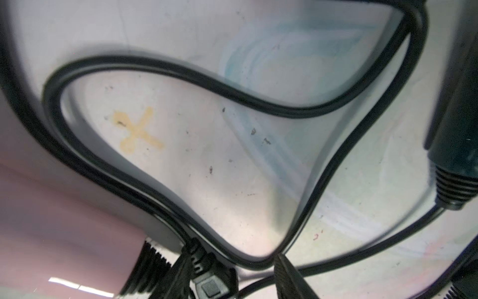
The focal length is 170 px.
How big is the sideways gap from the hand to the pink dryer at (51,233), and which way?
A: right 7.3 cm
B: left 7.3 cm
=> B
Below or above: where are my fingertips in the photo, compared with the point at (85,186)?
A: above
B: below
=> B
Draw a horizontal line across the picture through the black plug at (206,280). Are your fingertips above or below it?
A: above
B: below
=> A
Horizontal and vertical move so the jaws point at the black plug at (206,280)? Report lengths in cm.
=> left 1.5 cm / down 1.3 cm
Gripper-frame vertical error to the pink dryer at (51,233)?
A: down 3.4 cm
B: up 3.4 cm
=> B
